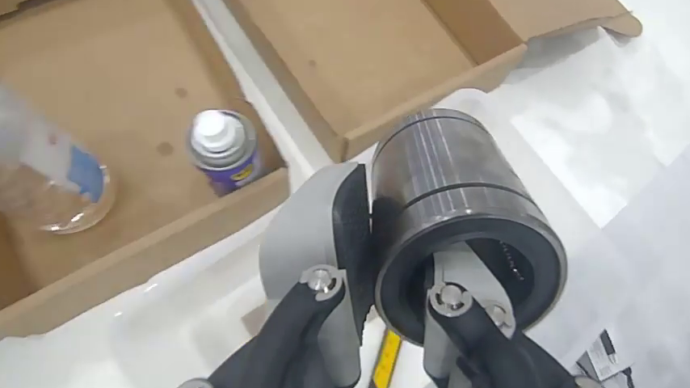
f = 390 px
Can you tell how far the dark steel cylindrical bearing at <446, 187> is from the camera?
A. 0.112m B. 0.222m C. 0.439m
A
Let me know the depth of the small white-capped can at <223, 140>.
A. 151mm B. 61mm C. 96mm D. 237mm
D
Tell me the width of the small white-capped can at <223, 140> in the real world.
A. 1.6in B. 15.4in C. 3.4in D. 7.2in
A
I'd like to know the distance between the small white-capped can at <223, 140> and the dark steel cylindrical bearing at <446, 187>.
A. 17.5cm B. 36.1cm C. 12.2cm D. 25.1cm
A
